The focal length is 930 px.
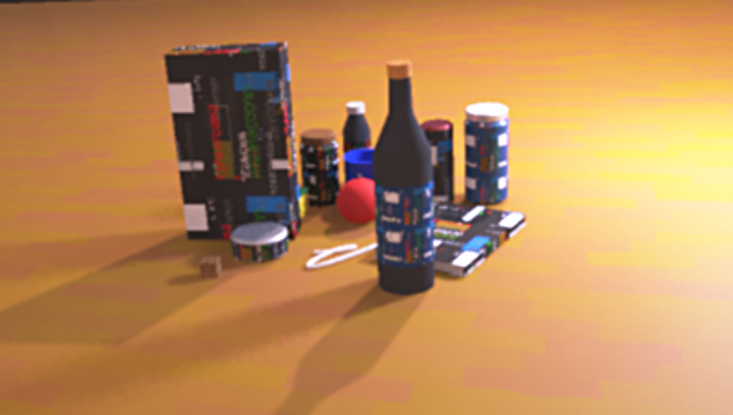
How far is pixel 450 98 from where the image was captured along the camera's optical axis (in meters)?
2.19

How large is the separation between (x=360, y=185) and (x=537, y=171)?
1.264 feet

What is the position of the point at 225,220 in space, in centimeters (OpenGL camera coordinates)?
(-21.8, -1.9, -142.3)

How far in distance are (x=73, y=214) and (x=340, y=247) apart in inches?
20.32

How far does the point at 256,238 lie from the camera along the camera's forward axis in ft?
4.41

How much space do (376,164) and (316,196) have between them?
1.222 feet

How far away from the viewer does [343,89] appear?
233.6 centimetres

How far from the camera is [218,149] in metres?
1.38

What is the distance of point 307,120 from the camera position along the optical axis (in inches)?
81.86

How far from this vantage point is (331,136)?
1.52 m

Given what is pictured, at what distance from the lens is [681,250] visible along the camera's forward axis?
1.32 meters

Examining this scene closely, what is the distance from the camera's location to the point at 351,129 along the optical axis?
1587 mm

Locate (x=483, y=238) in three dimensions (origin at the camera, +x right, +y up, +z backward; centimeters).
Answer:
(16.7, -4.4, -135.2)

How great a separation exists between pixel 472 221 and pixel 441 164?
0.13 meters

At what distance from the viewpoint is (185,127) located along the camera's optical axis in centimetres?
137.6

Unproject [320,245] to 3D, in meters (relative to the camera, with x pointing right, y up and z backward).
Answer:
(-0.070, -0.057, -1.398)
